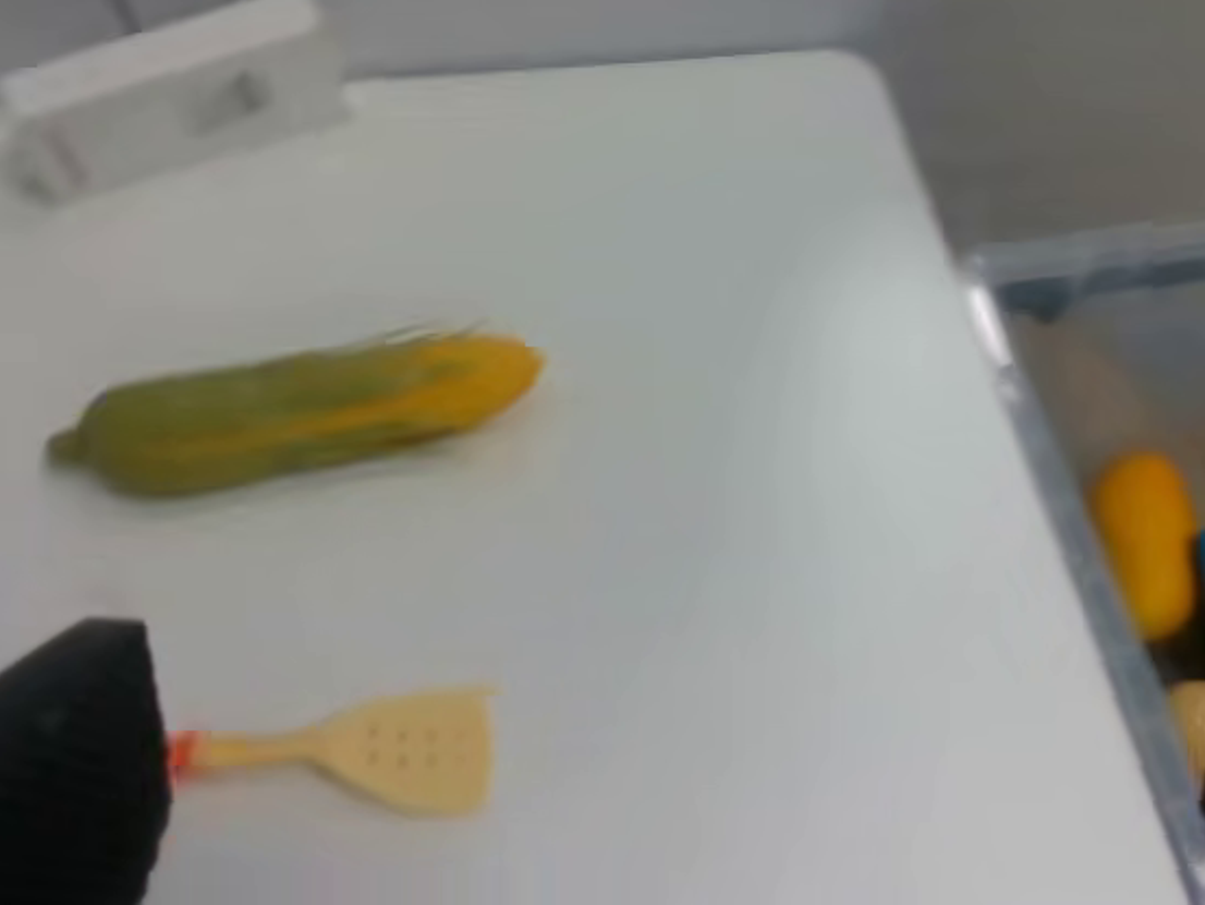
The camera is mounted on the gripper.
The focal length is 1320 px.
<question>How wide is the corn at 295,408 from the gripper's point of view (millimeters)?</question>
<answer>48mm</answer>
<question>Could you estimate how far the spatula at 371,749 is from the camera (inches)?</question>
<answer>19.7in</answer>
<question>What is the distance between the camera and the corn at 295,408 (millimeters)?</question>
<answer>547mm</answer>
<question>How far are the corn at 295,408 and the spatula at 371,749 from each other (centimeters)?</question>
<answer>14.1cm</answer>
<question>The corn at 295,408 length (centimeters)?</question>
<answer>20.8cm</answer>
